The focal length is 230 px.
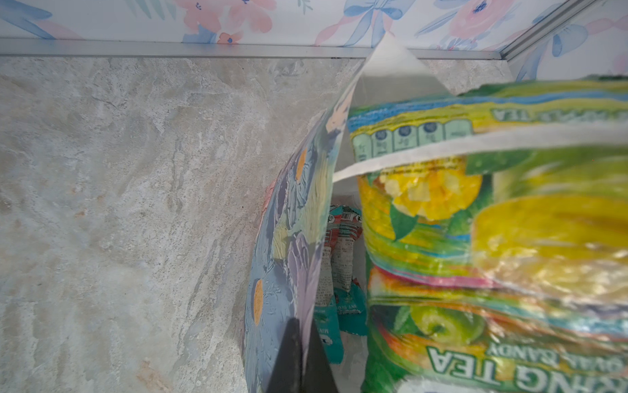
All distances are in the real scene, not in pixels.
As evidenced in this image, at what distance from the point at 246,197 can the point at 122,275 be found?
0.171 metres

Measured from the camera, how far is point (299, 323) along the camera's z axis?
0.081 m

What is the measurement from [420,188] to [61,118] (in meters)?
0.411

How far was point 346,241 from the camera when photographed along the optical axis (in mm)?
277

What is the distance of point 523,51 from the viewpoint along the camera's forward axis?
0.660m

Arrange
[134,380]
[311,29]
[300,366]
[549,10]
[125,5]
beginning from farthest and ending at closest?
[549,10], [311,29], [125,5], [134,380], [300,366]

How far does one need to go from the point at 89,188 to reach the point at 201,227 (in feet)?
0.448

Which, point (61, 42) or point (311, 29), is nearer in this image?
point (61, 42)

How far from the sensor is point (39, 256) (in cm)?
24.0

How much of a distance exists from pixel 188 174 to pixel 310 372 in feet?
1.020

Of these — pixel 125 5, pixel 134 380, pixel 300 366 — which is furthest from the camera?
pixel 125 5

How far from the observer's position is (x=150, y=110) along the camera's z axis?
310 millimetres

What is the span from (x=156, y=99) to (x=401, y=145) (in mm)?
365

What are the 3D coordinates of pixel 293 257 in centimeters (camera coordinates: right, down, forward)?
(-0.9, 2.4, 9.7)

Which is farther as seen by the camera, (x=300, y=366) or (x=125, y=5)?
(x=125, y=5)

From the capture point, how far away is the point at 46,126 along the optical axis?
265mm

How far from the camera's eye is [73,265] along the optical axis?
249 mm

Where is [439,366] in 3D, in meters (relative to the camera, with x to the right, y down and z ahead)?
(0.043, 0.055, 0.080)

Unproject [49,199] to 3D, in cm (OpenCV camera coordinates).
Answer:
(-31.0, 0.2, 25.3)

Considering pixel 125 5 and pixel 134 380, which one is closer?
pixel 134 380

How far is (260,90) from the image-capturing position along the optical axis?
0.375 metres

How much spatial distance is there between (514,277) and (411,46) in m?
0.609

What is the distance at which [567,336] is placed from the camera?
71mm
